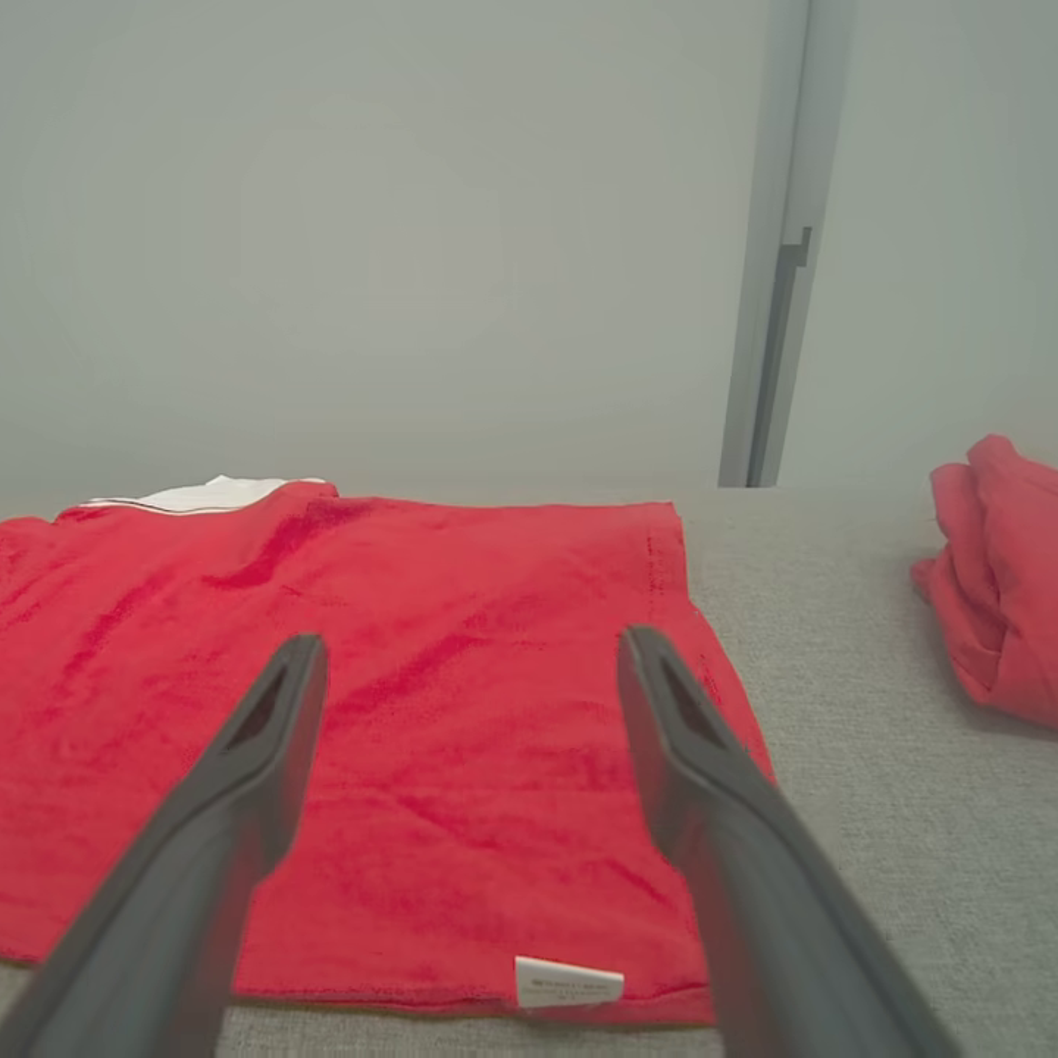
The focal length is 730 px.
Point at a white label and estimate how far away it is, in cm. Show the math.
Pixel: (567, 980)
Endpoints: (516, 983), (623, 983)
Span in the image = 623 - 516 = 107 px
True span ~ 2.8 cm
Distance from the camera = focal length * true span / span in the image = 730 * 2.8 / 107 = 19.1 cm
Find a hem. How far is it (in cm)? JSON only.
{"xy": [404, 1008], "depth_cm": 19.9}
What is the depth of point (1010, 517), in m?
0.30
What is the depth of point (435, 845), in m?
0.23
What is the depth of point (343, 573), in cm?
37.2
